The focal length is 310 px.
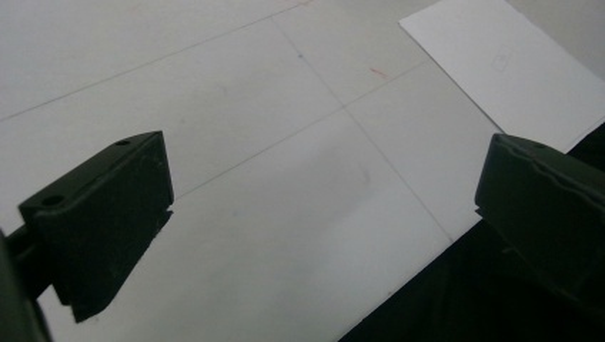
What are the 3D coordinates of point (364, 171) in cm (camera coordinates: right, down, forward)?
(3.8, 0.1, 18.7)

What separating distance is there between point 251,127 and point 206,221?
0.206 feet

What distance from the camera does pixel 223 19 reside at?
222 mm

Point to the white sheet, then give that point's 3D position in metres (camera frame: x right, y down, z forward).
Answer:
(511, 67), at (0.163, -0.080, 0.237)

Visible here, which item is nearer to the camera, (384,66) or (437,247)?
(437,247)

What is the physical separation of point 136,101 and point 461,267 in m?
0.213

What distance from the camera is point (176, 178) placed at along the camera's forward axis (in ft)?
0.564

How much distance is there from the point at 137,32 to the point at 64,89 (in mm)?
60

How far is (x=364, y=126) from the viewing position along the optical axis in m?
0.200

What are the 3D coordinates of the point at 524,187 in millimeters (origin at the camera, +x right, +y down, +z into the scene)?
(53, 4, 73)

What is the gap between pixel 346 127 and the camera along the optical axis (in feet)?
0.650

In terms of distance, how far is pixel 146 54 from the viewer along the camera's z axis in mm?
202

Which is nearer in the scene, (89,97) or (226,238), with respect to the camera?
(226,238)

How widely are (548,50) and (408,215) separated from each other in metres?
0.199

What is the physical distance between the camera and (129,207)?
0.231ft

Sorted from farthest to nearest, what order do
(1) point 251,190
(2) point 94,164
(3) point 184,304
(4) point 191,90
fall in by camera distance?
(4) point 191,90
(1) point 251,190
(3) point 184,304
(2) point 94,164

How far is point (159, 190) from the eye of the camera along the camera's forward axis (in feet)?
0.271

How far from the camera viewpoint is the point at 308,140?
0.191 m
